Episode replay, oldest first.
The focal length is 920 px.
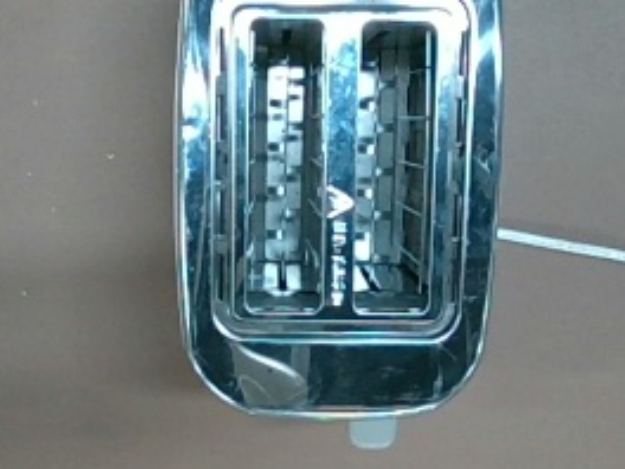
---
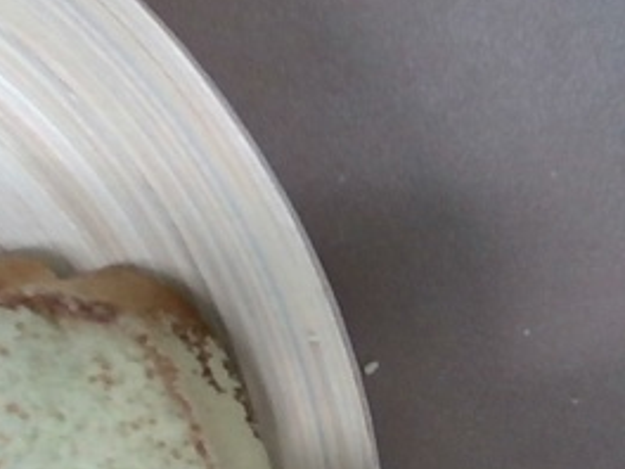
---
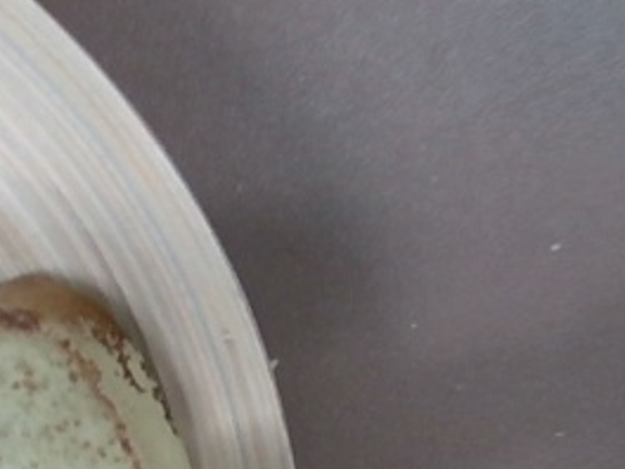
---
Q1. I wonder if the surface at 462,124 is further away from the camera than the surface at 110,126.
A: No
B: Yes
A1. B

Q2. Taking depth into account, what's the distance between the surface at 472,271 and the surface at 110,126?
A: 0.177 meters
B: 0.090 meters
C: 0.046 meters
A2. B

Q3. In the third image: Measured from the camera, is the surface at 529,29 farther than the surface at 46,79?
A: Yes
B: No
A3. A

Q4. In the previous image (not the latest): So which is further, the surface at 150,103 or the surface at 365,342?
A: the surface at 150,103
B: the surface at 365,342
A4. B

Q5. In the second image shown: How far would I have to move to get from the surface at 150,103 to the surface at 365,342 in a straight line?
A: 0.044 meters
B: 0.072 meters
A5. B

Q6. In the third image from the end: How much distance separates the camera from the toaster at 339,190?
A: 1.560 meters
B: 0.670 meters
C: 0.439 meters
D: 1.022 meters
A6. C

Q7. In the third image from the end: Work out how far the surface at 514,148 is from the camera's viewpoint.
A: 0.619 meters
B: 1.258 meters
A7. A

